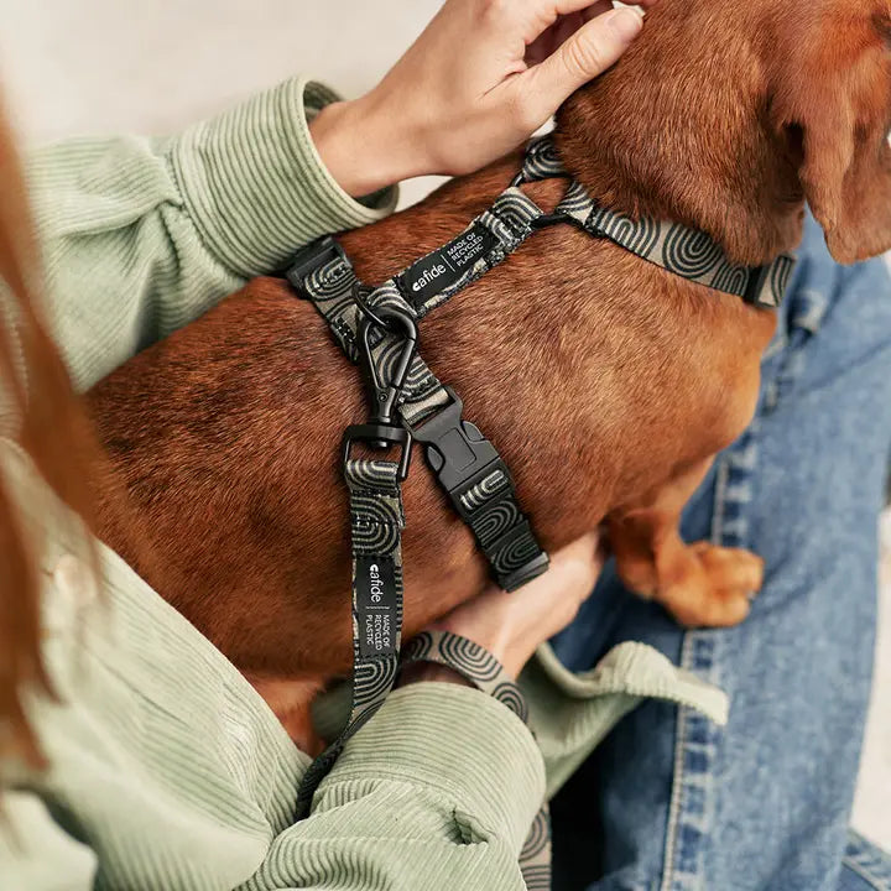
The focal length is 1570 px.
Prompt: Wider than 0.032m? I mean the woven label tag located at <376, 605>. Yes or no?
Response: No

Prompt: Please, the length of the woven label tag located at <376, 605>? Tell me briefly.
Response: Taking its longest dimension, the woven label tag located at <376, 605> measures about 0.040m.

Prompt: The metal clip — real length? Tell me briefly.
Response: Tip to tip, the metal clip measures about 0.071m.

